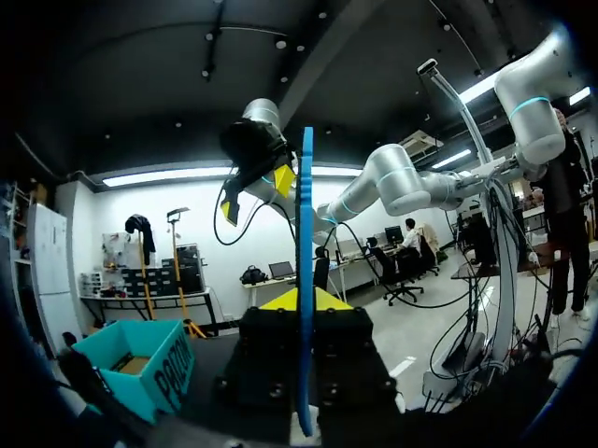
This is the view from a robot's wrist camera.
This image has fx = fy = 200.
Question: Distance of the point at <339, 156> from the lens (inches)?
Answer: Approximately 162.3 inches.

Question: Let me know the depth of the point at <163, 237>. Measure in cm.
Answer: Approximately 260.3 centimetres.

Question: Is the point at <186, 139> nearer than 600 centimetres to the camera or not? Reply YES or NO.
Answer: YES.

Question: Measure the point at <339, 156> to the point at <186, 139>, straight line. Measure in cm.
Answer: Approximately 314.8 centimetres.

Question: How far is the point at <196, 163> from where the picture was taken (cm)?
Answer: Approximately 278.4 centimetres.

